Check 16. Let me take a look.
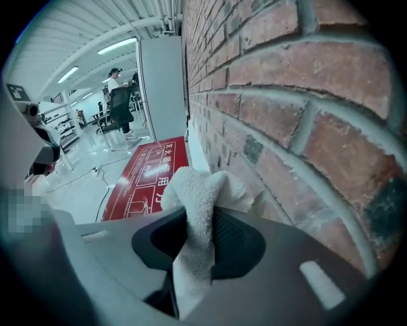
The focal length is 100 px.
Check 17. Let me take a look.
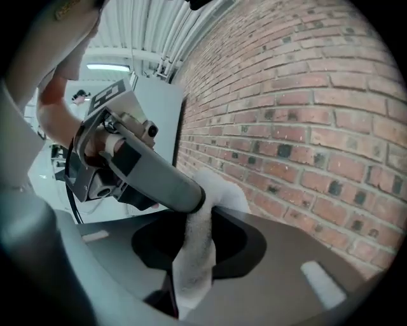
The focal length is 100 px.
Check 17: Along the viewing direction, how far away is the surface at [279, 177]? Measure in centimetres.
25.3 cm
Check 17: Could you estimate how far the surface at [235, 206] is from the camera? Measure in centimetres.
8.5 cm
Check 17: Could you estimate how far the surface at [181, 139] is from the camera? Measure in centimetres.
103.4 cm
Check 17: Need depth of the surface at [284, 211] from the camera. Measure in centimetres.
22.2 cm
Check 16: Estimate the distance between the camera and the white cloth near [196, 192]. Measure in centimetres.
9.5 cm
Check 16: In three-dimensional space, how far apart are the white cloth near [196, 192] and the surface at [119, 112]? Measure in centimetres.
185.7 cm
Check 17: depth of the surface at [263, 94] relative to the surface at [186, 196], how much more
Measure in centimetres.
21.5 cm
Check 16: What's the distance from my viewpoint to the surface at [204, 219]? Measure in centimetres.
8.1 cm
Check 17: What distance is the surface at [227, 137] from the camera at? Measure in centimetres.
45.5 cm
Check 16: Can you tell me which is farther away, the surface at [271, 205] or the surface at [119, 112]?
the surface at [119, 112]
